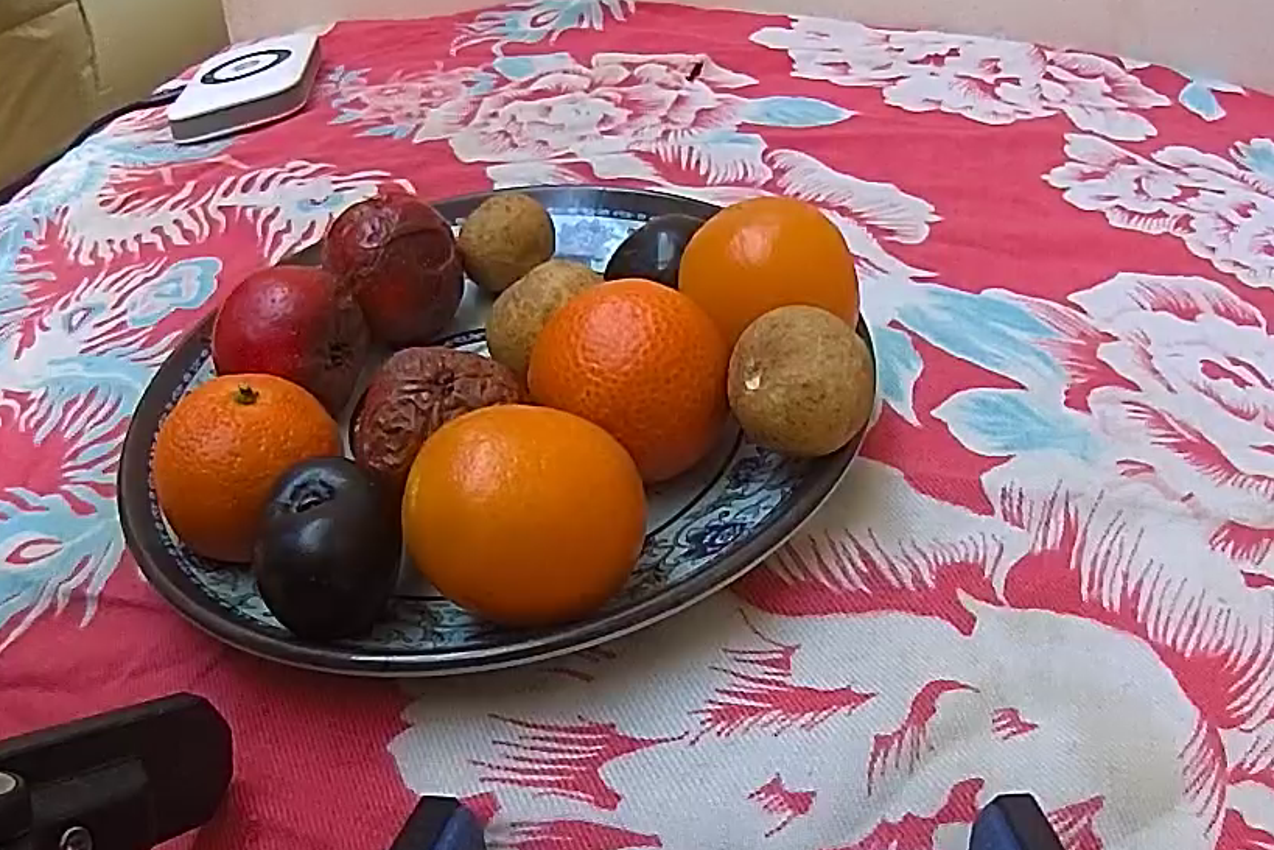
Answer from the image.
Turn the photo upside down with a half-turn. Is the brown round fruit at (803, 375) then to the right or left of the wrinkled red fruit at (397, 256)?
left

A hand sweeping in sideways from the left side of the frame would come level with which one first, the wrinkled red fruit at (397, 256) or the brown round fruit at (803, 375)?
the wrinkled red fruit

